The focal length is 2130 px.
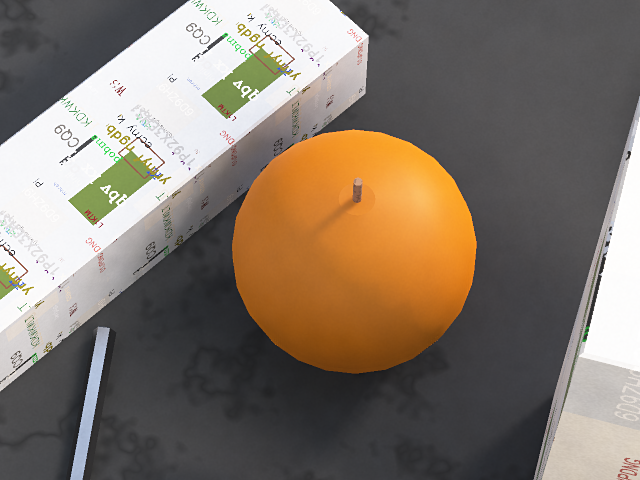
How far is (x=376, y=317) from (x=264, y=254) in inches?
1.42

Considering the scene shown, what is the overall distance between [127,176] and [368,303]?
87mm

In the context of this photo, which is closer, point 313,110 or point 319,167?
point 319,167

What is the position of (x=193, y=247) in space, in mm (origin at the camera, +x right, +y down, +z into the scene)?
(-39, 2, 655)

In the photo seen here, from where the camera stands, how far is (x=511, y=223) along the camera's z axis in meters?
0.660

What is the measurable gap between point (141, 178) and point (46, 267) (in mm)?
39

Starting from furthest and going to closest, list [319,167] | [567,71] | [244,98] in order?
1. [567,71]
2. [244,98]
3. [319,167]

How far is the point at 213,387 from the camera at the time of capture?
2.082 feet

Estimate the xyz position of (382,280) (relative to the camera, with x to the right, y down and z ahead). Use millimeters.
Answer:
(17, 11, 586)

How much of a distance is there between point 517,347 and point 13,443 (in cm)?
15.3

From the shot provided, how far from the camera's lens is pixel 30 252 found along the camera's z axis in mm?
614

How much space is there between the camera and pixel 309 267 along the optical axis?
0.587m

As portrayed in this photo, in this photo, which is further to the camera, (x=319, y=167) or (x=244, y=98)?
(x=244, y=98)

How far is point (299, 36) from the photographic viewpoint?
2.123ft

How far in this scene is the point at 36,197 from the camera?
62.2cm

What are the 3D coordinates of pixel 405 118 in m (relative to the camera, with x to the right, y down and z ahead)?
(0.027, -0.039, 0.677)

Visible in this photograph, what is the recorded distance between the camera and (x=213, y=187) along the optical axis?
643 mm

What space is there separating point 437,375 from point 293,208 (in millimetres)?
79

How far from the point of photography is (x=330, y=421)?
2.067ft

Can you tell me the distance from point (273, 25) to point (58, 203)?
0.287 feet

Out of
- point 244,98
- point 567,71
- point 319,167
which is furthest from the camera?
point 567,71

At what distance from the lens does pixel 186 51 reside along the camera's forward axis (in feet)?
2.114
